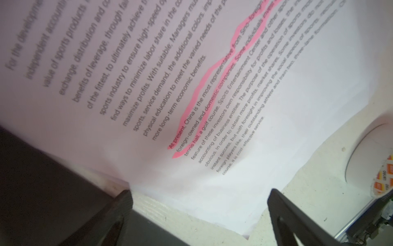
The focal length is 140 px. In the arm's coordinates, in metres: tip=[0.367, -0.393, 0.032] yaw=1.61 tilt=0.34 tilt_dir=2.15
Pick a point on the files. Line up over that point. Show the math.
Files: pixel (191, 106)
Where the gripper would land: (189, 182)
Offset right in the picture ≈ 0.001 m
Offset up in the picture ≈ 0.058 m
Picture right, in the arm's axes = (cos(yaw), sin(yaw)) = (cos(1.61), sin(1.61)) = (-0.039, 0.999)
Picture up, in the arm's axes = (-sin(yaw), cos(yaw)) = (-0.999, -0.039)
Move = offset right × picture right + offset up × picture up = 0.001 × (-0.039, 0.999) + 0.058 × (-0.999, -0.039) = (-0.058, -0.001) m
Goal = tip + move = (0.367, -0.393) + (-0.058, -0.001) = (0.309, -0.394) m
Length of the move = √((-0.058)² + (-0.001)²) = 0.058 m
Lined up before the move (within 0.02 m)? 0.058 ≥ 0.02, so no
